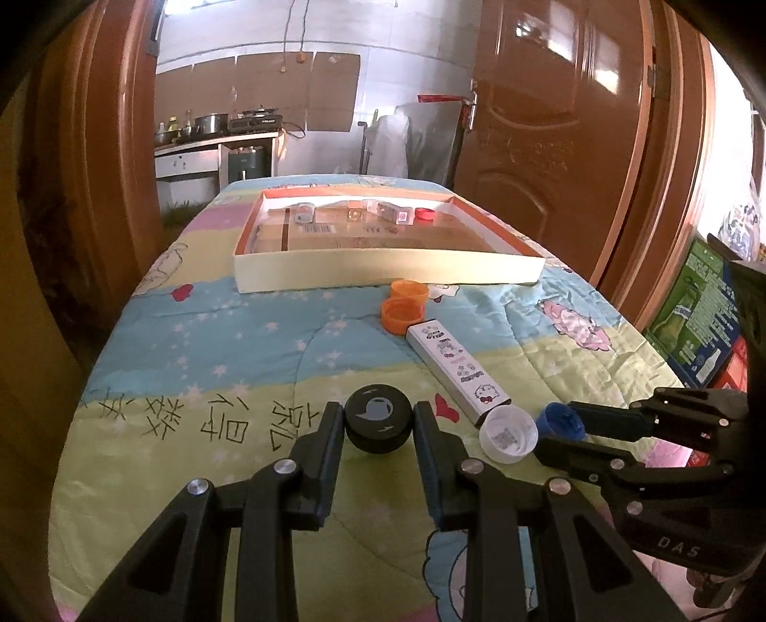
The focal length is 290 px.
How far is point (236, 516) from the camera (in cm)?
6.3
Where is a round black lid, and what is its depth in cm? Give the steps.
Pixel: (379, 422)
Edge pixels: (377, 383), (381, 454)
Size in the image = √((381 - 377)² + (454 - 383)²) = 71 px
Physical size ≈ 3.0 cm
Depth = focal length × physical size / size in the image = 290 × 3.0 / 71 = 12.3 cm
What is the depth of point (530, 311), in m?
0.242
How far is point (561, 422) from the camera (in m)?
0.140
